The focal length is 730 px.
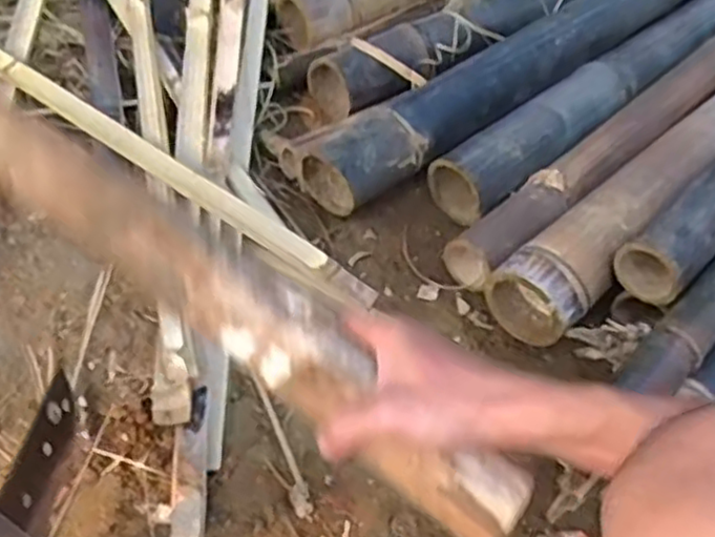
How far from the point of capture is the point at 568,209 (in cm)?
88.1

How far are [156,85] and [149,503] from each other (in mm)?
528

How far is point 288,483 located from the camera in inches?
27.46

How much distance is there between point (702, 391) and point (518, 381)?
1.304 ft

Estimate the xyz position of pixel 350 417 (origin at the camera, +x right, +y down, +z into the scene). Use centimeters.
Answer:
(-0.4, 8.7, 43.1)

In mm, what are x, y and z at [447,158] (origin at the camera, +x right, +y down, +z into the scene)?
(108, -132, 875)

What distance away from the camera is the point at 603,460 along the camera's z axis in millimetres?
409

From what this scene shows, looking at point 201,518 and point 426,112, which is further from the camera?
point 426,112

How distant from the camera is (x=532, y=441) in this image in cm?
41.6

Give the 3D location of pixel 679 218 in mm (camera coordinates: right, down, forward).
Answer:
(342, -54, 775)

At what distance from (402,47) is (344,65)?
9.1 cm

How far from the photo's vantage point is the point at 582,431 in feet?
1.332

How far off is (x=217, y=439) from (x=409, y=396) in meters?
0.343

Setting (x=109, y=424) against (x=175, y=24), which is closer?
(x=109, y=424)

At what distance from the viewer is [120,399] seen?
74.2 cm

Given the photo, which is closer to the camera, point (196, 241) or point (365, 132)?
point (196, 241)

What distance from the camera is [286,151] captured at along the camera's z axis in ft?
3.032

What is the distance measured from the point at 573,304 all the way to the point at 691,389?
0.454ft

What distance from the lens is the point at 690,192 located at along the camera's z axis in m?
0.810

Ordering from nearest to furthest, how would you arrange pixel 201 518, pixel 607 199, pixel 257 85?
pixel 201 518 < pixel 607 199 < pixel 257 85

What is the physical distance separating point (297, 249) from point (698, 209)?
43.1 cm

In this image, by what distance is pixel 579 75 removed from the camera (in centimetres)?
98.8

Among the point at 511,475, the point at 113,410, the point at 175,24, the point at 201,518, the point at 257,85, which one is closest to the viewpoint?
the point at 511,475
